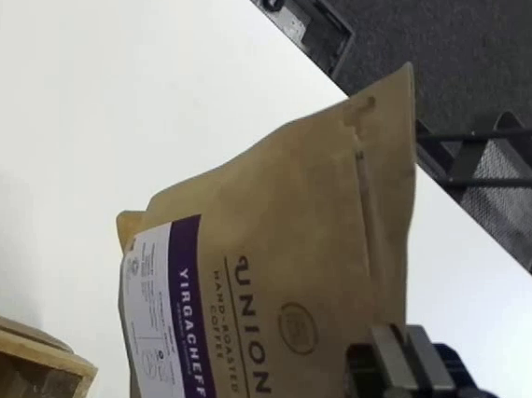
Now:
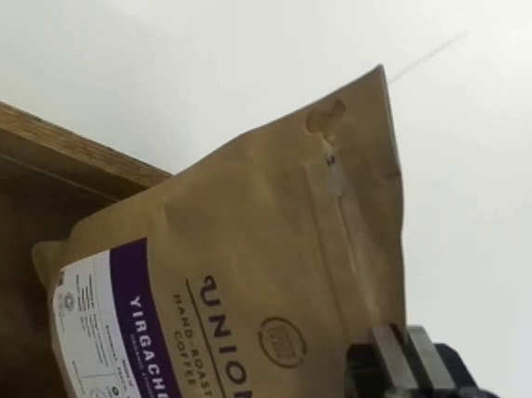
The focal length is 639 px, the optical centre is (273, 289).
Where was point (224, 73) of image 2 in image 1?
[65, 207]
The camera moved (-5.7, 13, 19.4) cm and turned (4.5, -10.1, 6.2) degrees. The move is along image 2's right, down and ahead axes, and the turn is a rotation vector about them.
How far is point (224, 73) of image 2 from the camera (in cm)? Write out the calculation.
Match in image 1: (65, 207)
Lens distortion: small
Without the rotation = (65, 207) rotated by (-4.5, 10.1, -6.2) degrees = (180, 276)
Parallax in y = 276 - 73 = 203 px
Pixels from centre = 276 - 289 = -13 px
Depth = (focal length * move down - pixels from centre * move ahead) / parallax = (639 * 13 - (-13) * 19.4) / 203 = (8307 - (-252.2)) / 203 = 8559.2 / 203 = 42.2 cm
